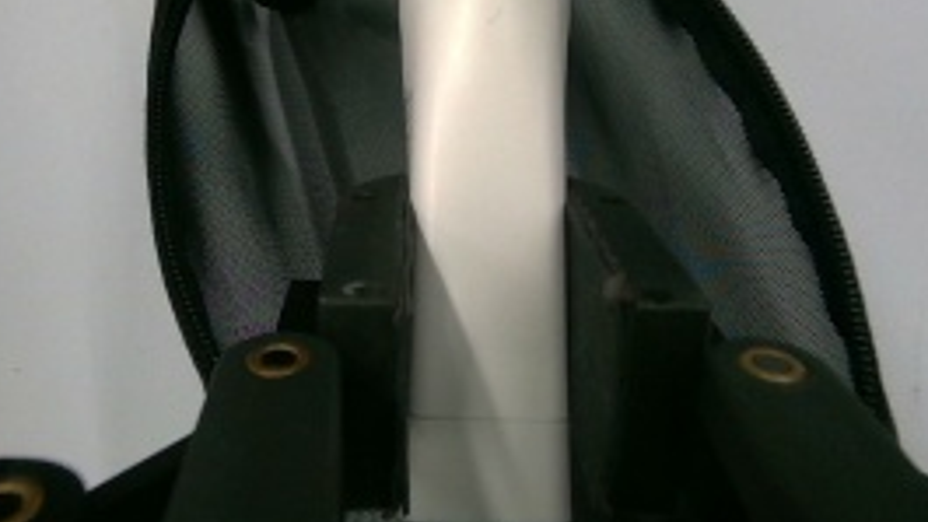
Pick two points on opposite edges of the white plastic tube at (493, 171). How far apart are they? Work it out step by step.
Actual span ≈ 2.0 cm
Endpoints: (409, 171), (563, 171)
Apparent span = 563 - 409 = 154 px
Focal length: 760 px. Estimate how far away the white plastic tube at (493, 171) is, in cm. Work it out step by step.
Distance = focal length × actual span / apparent span = 760 × 2.0 / 154 = 9.9 cm
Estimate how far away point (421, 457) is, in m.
0.086
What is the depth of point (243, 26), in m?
0.198
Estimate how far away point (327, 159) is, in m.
0.191
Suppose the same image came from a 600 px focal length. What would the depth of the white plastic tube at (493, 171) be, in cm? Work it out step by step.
Distance = focal length × actual span / apparent span = 600 × 2.0 / 154 = 7.8 cm
